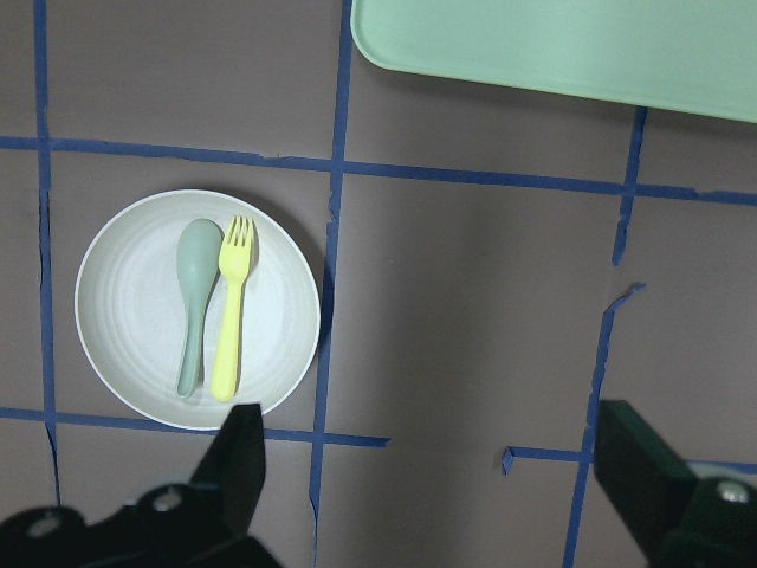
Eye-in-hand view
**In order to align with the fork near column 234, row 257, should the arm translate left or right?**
Left

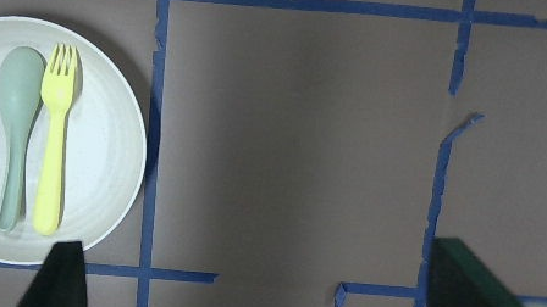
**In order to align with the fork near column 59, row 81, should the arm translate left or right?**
Left

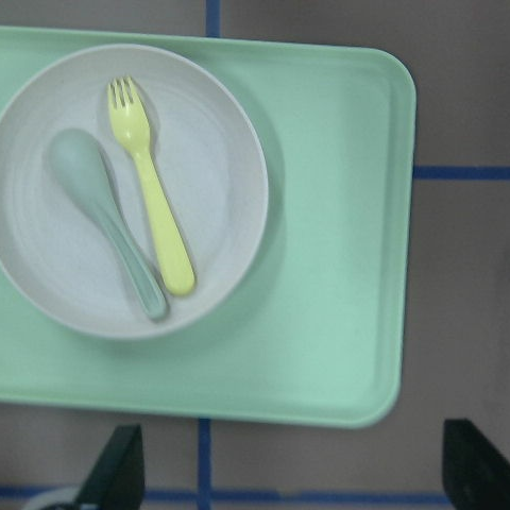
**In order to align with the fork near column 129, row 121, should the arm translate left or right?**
Left

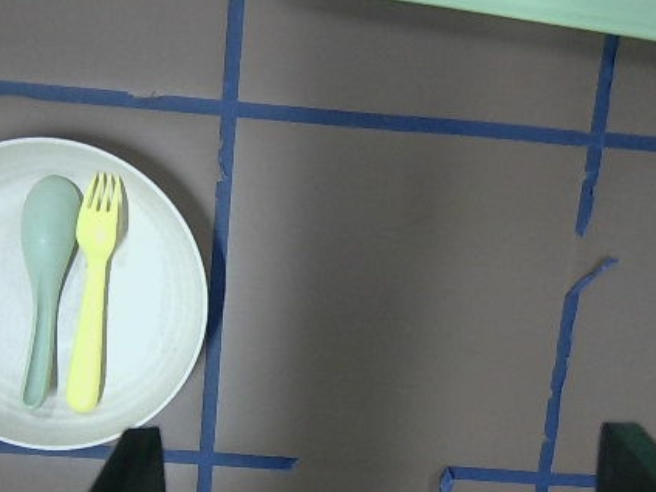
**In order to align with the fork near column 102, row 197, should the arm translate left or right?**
Left

